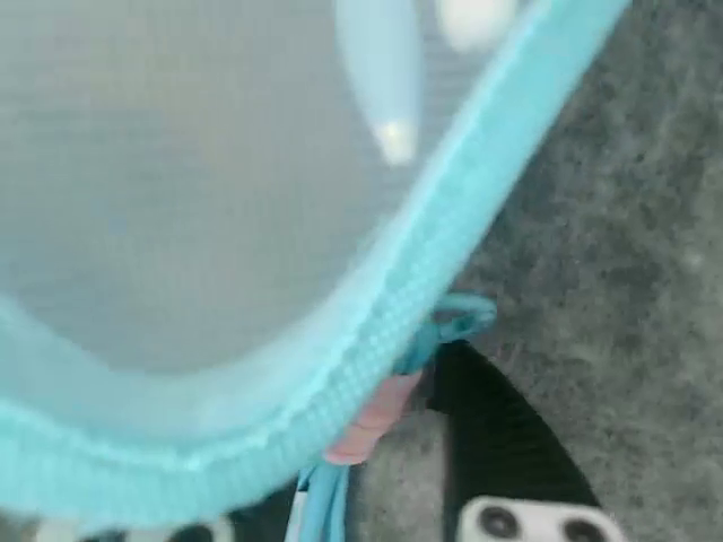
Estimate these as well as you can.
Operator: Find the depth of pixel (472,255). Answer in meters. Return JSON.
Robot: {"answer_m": 0.127}
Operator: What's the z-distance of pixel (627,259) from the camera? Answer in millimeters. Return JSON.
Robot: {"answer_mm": 127}
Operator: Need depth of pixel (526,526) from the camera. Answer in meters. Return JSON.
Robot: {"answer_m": 0.082}
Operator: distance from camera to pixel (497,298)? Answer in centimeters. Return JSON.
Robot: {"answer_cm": 12.9}
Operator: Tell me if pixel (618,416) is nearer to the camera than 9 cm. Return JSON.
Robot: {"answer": false}
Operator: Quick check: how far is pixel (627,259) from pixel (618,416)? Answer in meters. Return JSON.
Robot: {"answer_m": 0.042}
